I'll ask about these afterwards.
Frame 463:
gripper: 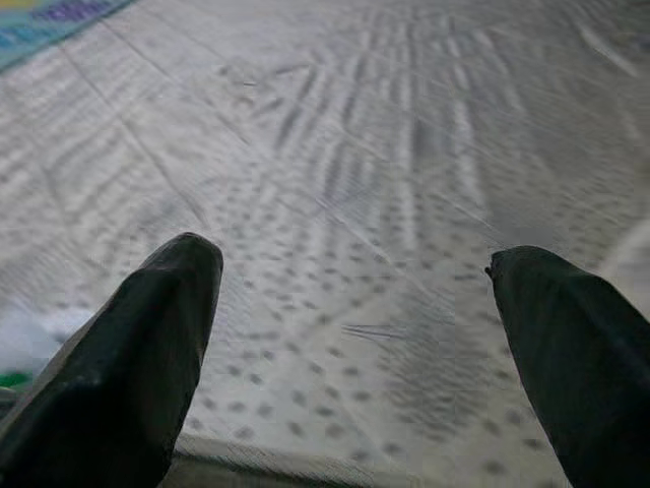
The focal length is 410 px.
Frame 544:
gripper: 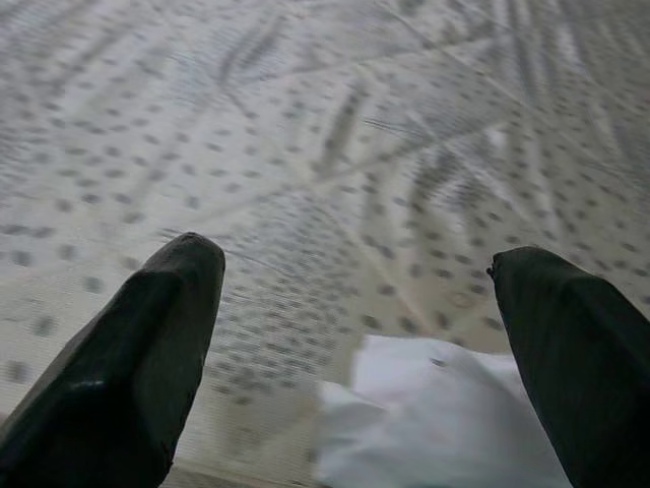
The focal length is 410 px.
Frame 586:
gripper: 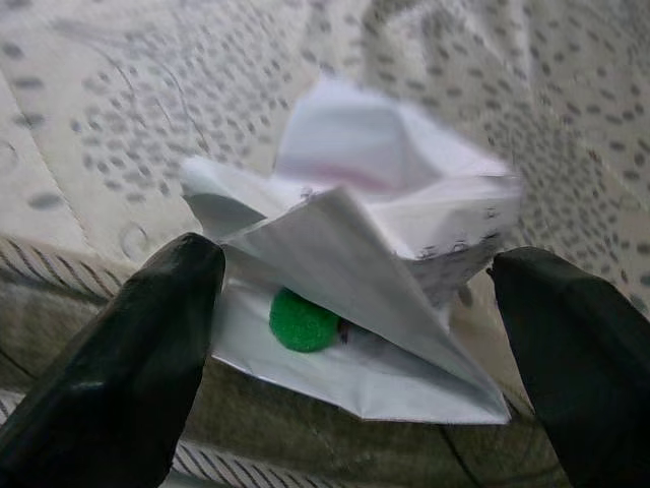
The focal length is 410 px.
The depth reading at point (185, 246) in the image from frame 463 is nine centimetres.
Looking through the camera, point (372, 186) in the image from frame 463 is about forty centimetres away.
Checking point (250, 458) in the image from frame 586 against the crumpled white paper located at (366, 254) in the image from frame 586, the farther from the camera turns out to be point (250, 458) in the image from frame 586.
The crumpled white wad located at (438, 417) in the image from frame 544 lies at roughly thirteen centimetres from the camera.
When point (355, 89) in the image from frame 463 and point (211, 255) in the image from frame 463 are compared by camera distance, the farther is point (355, 89) in the image from frame 463.
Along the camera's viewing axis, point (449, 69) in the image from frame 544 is thirty-three centimetres out.
